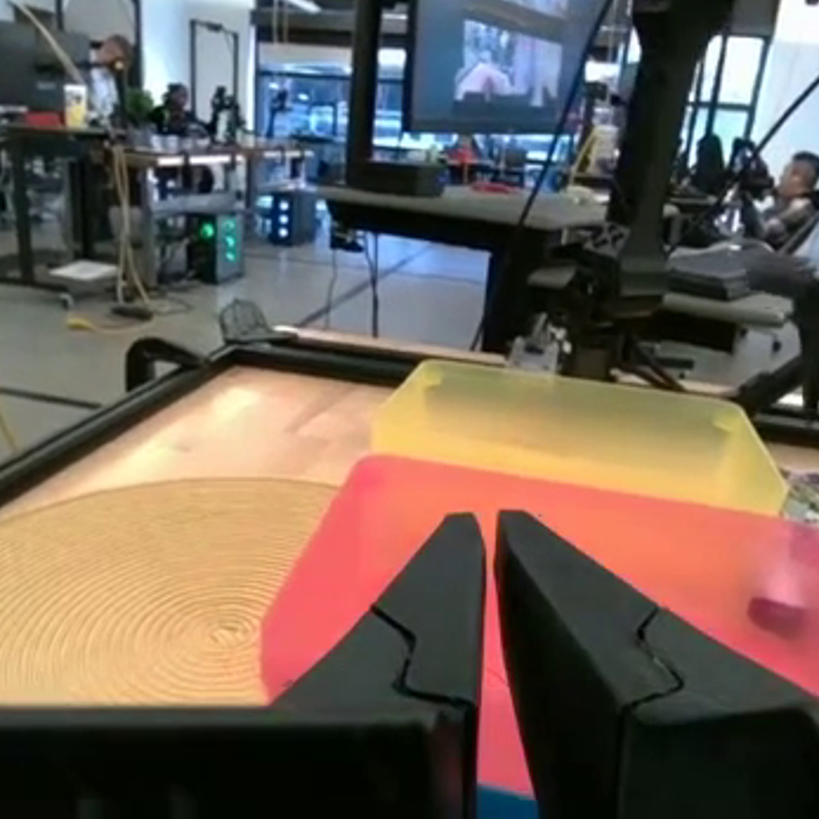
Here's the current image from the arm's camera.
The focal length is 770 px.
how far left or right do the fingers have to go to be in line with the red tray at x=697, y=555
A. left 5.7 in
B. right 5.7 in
B.
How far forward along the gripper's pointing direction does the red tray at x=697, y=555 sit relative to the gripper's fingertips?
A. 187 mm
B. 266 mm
B.
